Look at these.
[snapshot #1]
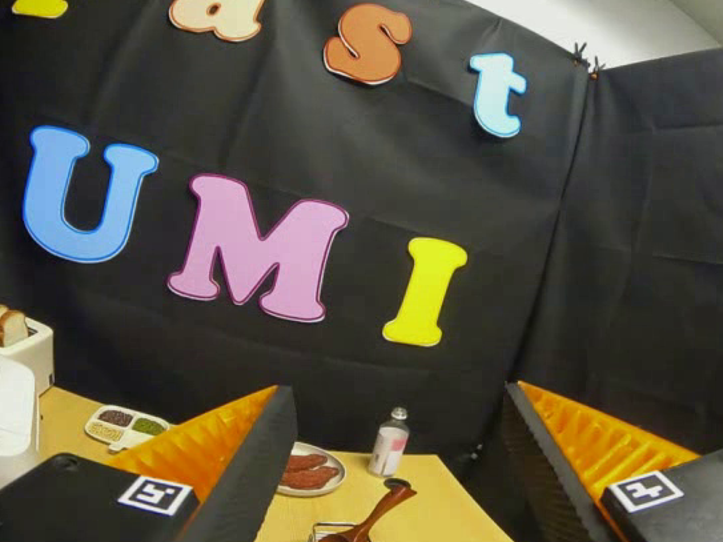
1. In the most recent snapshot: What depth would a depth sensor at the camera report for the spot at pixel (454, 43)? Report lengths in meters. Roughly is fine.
0.97 m, roughly.
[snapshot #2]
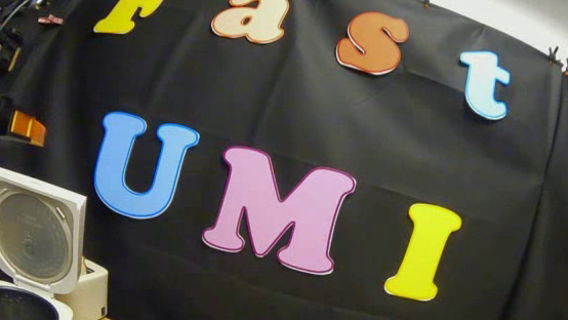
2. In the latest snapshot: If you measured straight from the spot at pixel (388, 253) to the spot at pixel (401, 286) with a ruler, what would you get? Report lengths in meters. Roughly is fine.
About 0.11 m.
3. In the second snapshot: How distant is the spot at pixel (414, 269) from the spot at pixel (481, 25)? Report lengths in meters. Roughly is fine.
I'd say 0.98 m.
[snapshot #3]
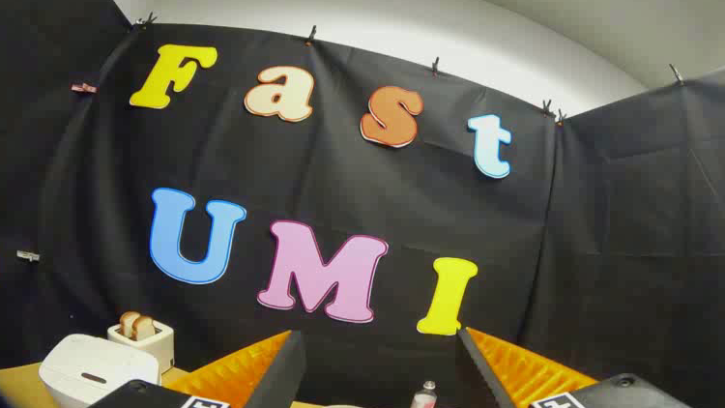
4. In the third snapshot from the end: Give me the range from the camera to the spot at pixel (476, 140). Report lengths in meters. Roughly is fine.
1.01 m from the camera.
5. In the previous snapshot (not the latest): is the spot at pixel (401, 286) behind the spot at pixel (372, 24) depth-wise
nope
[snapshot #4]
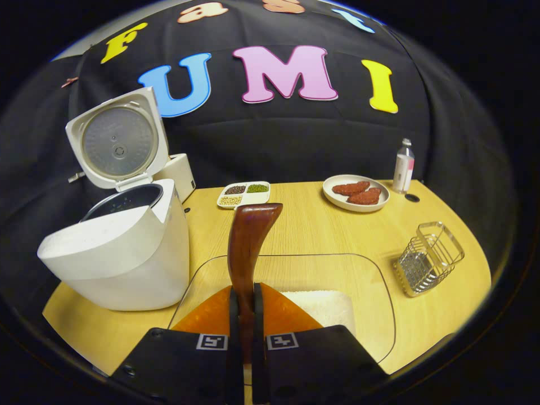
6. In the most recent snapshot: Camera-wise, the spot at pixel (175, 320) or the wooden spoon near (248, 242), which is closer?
The wooden spoon near (248, 242) is the nearer one.
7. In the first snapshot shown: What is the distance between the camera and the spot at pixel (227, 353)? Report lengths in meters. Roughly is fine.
0.92 m, roughly.
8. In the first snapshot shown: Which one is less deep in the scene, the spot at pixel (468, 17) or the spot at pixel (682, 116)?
Pretty sure it's the spot at pixel (682, 116).
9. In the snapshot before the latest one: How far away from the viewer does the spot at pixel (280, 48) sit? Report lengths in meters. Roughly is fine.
The camera is 1.00 m from the spot at pixel (280, 48).
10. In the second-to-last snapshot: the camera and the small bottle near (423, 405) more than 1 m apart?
nope
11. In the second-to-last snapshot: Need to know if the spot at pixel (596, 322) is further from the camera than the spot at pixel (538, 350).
nope
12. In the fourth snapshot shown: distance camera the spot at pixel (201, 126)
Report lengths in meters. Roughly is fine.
Close to 0.60 m.
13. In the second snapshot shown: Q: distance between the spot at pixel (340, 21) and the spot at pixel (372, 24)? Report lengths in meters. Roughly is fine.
roughly 0.10 m
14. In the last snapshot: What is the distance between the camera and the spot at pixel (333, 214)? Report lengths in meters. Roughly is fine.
It's roughly 0.43 m from the lens.
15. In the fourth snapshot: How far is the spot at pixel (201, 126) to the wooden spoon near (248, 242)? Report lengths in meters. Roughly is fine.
They're about 0.66 m apart.
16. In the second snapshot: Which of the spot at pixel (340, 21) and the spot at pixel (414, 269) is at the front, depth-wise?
The spot at pixel (414, 269) is the nearer one.
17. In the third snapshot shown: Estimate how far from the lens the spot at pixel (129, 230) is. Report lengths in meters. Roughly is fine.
Its depth is about 0.80 m.
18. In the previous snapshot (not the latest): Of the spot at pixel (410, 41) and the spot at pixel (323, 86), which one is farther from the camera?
the spot at pixel (410, 41)
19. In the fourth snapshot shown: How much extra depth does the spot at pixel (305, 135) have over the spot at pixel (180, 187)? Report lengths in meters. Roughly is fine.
The spot at pixel (305, 135) is 0.09 m farther back.
